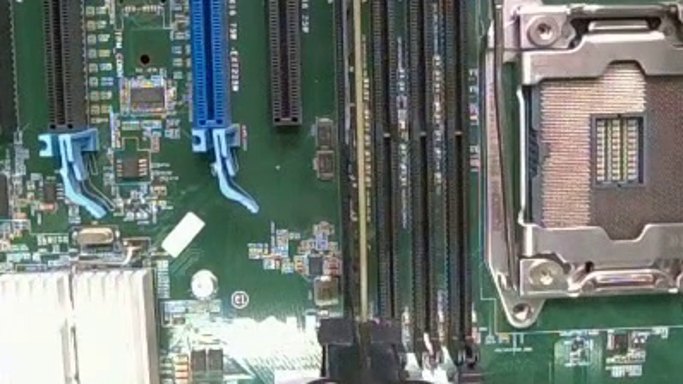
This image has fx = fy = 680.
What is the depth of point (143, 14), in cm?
19.3
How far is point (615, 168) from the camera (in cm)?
19.6
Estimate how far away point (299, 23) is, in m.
0.192
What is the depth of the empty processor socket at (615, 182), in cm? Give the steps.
Physical span ~ 8.3 cm
Edge pixels: (612, 7), (617, 294)
Span in pixels = sqrt((617 - 612)**2 + (294 - 7)**2) = 287 px
Distance from the camera = focal length * physical span / span in pixels = 680 * 8.3 / 287 = 19.7 cm
